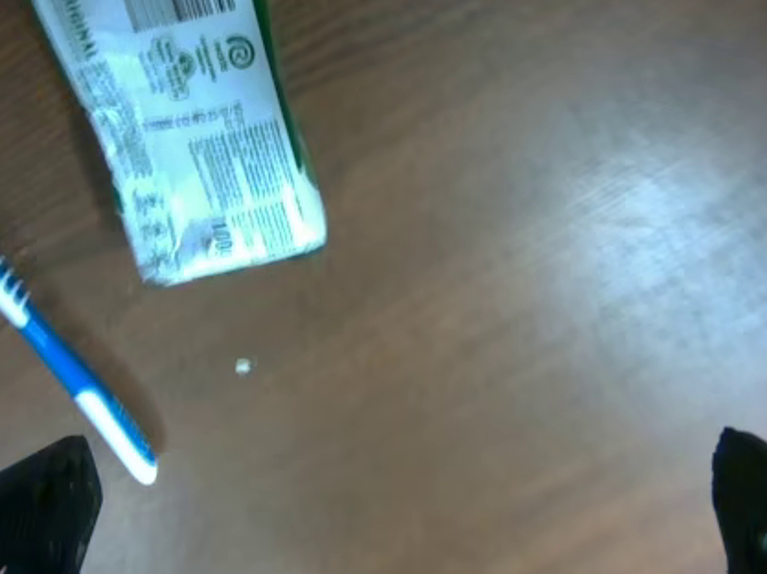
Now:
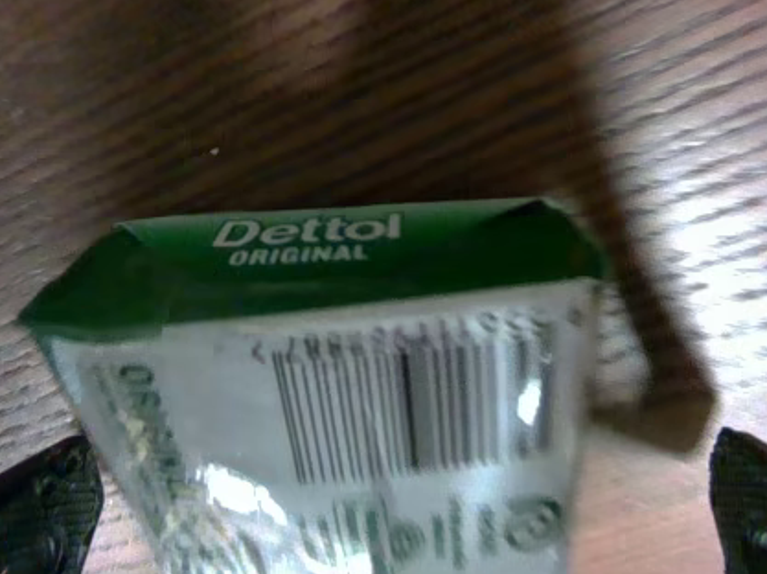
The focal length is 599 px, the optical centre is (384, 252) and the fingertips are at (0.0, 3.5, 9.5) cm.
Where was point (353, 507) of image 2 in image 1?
[159, 41]
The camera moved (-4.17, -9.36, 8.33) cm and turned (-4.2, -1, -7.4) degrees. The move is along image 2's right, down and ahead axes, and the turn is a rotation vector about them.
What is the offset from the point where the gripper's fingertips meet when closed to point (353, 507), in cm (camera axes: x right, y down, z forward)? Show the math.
In image 1: (159, 41)
Lens distortion: small
With the camera's turn undone = (159, 41) rotated by (4.2, 1, 7.4) degrees = (197, -36)
Disparity in y = -36 - 507 = -543 px
Pixels from centre = -36 - 252 = -288 px
Depth = (focal length * move down - pixels from centre * move ahead) / disparity = (599 * (-9.36) - (-288) * 8.33) / (-543) = (-5606.64 - (-2399.04)) / (-543) = -3207.6 / (-543) = 5.9 cm
Right of the camera = (x - centre x) * depth / focal length = (353 - 384) * 5.9 / 599 = -0.3 cm
Down from the camera = (y - centre y) * depth / focal length = (507 - 252) * 5.9 / 599 = 2.5 cm
From the fingertips = (right, down, depth) - fingertips = (-0.3, 2.5, 5.9) - (0.0, 3.5, 9.5) = (-0.3, -1.0, -3.6) cm
Would the fingertips close on that exact spot? no
